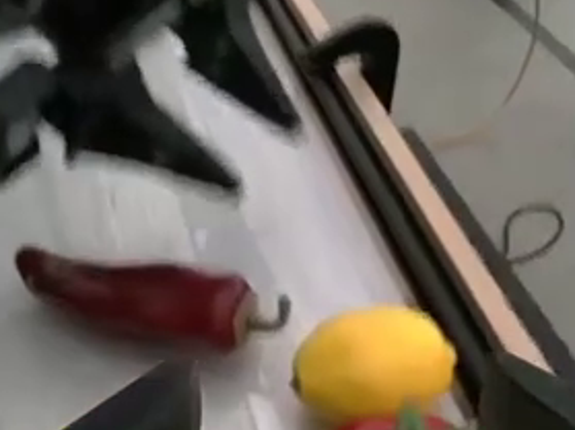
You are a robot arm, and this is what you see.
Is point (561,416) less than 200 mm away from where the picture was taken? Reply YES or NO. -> YES
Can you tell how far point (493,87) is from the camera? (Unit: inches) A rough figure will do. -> Roughly 82 in.
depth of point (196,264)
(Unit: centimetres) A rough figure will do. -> Close to 36 cm.
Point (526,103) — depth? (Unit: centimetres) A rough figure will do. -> Roughly 201 cm from the viewpoint.
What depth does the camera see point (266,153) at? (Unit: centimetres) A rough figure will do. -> Roughly 44 cm from the viewpoint.
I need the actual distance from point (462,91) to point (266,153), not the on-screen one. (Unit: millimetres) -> Looks like 1733 mm.
